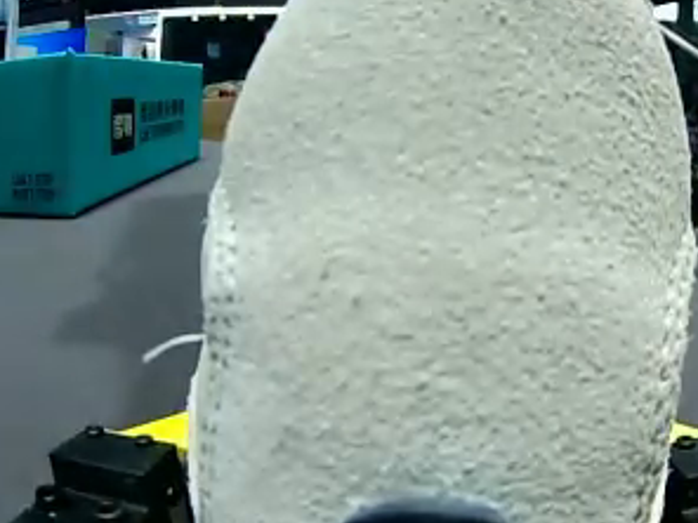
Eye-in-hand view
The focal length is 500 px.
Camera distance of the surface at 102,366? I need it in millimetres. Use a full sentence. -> Seen from the camera, the surface at 102,366 lies at a depth of 186 millimeters.
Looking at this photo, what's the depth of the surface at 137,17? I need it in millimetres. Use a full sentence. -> The distance between the lens and the surface at 137,17 is 4572 millimeters.
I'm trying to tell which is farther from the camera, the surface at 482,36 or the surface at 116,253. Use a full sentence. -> When the surface at 482,36 and the surface at 116,253 are compared by camera distance, the farther is the surface at 116,253.
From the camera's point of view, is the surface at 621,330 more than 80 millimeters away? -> no
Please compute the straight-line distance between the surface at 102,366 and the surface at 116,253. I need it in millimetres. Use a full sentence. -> The 3D distance between the surface at 102,366 and the surface at 116,253 comes to 149 millimeters.
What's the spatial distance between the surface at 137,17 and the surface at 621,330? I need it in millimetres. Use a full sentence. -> The distance separating the surface at 137,17 and the surface at 621,330 is roughly 5711 millimeters.
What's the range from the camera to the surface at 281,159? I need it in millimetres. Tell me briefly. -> The depth of the surface at 281,159 is 61 millimeters.
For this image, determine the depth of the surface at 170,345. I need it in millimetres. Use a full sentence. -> In camera coordinates, the surface at 170,345 has a depth of 202 millimeters.
